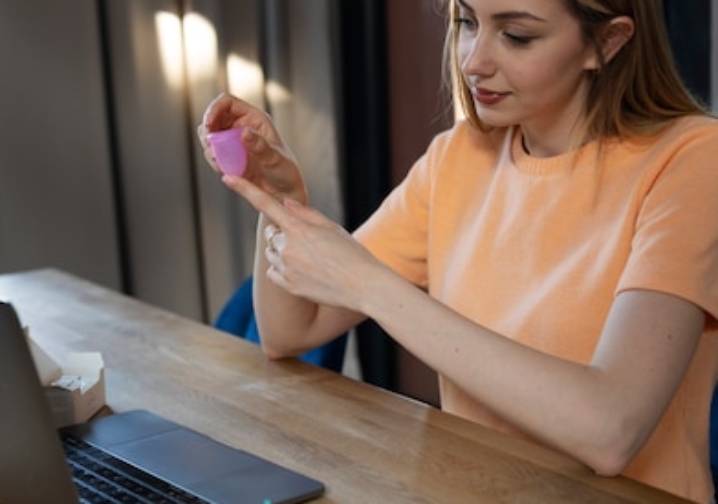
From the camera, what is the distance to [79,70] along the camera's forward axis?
114 inches

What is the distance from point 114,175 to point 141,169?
0.07 meters

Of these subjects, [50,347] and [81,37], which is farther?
[81,37]

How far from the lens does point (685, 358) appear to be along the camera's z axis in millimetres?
1360

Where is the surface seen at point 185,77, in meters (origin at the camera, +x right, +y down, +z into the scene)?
(-0.41, -0.41, 3.02)

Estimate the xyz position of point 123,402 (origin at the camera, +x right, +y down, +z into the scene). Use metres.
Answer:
(-0.29, 0.18, 1.56)

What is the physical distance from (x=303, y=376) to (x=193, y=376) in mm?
143

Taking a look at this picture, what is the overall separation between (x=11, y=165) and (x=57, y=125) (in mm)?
137

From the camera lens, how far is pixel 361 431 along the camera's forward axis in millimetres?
1410

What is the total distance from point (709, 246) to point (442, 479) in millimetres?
401

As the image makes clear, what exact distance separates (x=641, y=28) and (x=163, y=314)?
34.4 inches

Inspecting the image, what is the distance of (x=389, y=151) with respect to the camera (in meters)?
3.34

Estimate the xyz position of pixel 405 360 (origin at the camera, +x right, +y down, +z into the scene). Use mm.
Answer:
(122, 283, 3365)

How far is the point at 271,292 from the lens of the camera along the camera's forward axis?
170 cm

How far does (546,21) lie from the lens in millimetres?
1531

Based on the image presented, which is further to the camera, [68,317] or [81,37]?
[81,37]

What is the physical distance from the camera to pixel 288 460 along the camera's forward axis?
132 centimetres

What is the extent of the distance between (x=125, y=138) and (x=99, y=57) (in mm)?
198

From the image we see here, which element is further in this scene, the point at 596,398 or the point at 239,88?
the point at 239,88

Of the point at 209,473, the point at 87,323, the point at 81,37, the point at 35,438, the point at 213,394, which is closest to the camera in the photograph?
the point at 35,438

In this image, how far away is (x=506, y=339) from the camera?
134 centimetres

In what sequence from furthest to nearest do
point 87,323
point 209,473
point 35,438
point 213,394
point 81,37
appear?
point 81,37 → point 87,323 → point 213,394 → point 209,473 → point 35,438

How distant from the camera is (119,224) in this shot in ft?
9.95
